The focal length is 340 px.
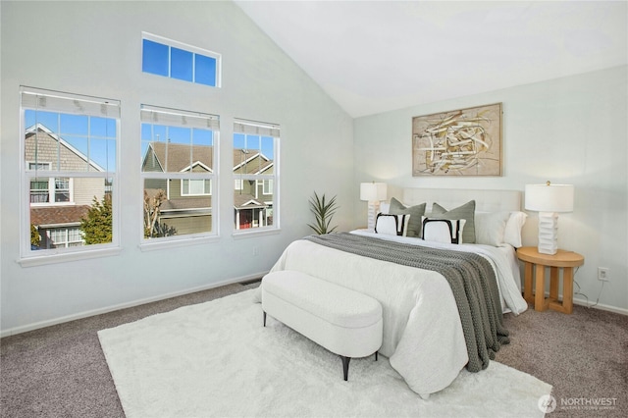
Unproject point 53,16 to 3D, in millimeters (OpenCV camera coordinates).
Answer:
(-2276, -1685, 2953)

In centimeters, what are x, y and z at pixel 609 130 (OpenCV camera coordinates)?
(289, -76, 330)

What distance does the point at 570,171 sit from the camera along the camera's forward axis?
3.53 m

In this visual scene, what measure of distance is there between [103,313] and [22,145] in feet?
5.52

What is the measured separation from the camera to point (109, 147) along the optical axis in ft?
11.1

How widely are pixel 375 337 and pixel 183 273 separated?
254 centimetres

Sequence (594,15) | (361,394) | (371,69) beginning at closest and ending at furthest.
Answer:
(361,394) < (594,15) < (371,69)

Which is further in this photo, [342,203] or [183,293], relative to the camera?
[342,203]

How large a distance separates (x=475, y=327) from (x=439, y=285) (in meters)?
0.46

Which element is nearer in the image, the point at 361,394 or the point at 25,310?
the point at 361,394

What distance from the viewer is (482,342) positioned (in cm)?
234

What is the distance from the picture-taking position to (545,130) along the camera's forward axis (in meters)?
3.69

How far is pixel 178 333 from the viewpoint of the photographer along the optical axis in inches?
112

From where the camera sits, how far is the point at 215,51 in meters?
4.04

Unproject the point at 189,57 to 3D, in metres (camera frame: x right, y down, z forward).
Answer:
(-1.44, -1.76, 3.92)

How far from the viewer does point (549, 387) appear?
209 cm

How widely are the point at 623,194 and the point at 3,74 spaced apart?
5590mm

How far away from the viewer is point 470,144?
4266 mm

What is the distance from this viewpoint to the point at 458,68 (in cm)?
389

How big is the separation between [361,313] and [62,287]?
2781 mm

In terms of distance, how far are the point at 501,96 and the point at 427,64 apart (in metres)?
0.96

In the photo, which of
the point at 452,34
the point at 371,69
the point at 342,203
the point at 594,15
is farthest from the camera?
the point at 342,203

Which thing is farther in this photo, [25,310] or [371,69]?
[371,69]
